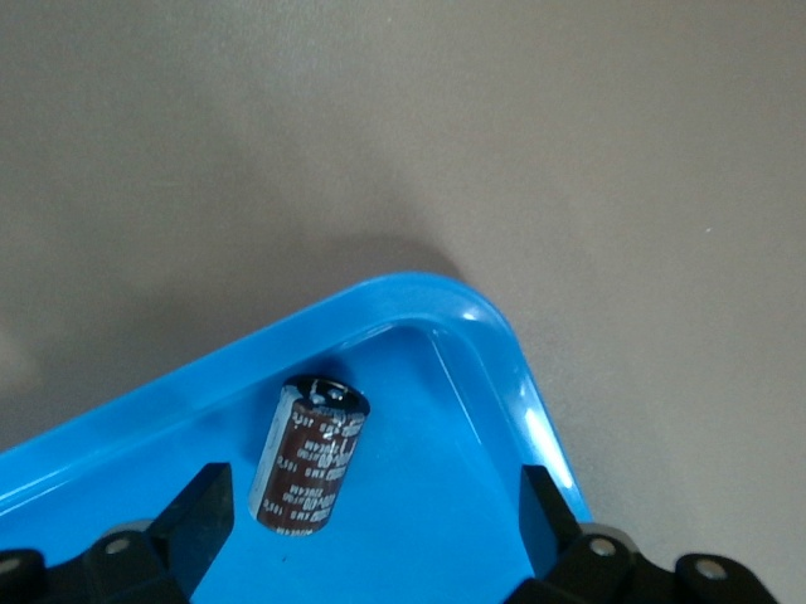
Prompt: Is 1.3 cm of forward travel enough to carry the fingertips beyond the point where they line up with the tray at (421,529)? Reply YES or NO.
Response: NO

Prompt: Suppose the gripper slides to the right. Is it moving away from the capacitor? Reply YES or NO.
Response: YES

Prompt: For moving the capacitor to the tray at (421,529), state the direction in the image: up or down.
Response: down

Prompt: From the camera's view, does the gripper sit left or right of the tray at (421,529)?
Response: left

